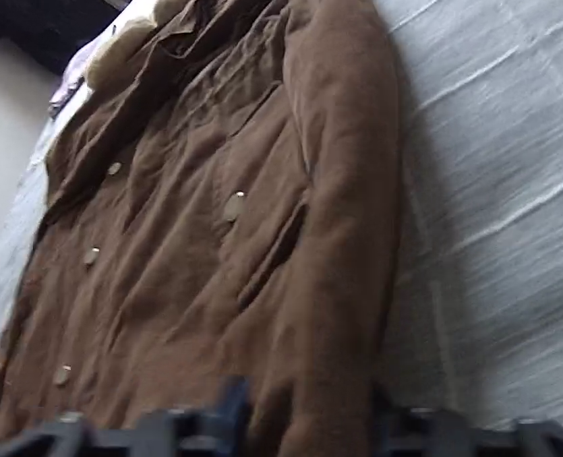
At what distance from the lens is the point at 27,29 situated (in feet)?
7.267

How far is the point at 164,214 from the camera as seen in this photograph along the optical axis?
12.17 inches

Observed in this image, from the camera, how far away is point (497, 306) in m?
0.142

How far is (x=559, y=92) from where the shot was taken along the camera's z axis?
0.160 meters

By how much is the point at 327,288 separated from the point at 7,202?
2226 mm

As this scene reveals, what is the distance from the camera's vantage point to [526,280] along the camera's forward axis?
0.139 metres

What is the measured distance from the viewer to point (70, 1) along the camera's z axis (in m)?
2.262

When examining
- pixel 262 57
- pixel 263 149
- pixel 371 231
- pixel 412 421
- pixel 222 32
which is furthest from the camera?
pixel 222 32

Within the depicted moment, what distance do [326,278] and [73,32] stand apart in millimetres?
2683

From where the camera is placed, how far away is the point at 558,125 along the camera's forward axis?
0.155 meters

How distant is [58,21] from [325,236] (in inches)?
104.57

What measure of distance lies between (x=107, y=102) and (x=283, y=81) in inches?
16.46

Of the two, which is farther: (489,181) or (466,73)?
(466,73)

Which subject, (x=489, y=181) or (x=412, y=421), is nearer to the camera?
(x=412, y=421)

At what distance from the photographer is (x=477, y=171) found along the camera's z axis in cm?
17.4

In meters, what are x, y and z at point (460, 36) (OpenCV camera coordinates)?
(0.084, -0.094, 0.217)

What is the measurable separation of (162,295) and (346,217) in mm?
149

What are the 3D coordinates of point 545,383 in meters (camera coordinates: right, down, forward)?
(0.072, 0.041, 0.118)

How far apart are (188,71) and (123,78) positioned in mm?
246

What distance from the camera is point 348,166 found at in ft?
0.504

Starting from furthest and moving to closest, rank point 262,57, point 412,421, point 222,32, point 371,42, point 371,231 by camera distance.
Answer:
1. point 222,32
2. point 262,57
3. point 371,42
4. point 371,231
5. point 412,421

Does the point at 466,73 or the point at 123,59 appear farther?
the point at 123,59

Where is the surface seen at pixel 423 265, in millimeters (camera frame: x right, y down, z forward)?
(50, 13, 172)
